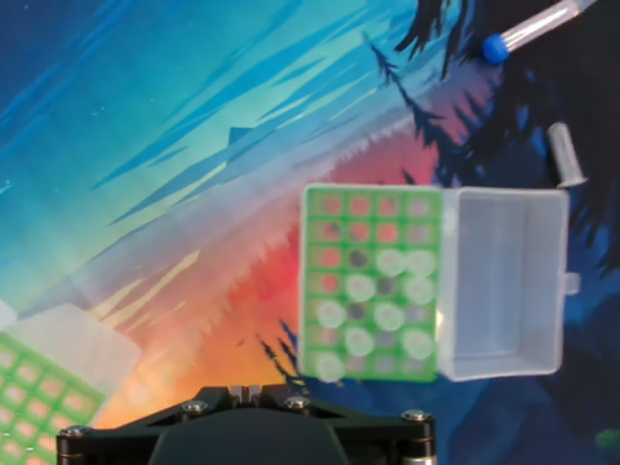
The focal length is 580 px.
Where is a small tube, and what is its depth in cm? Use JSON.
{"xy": [561, 142], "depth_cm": 48.4}
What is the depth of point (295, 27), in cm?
49.0
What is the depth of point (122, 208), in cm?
50.9
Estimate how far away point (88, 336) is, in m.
0.505
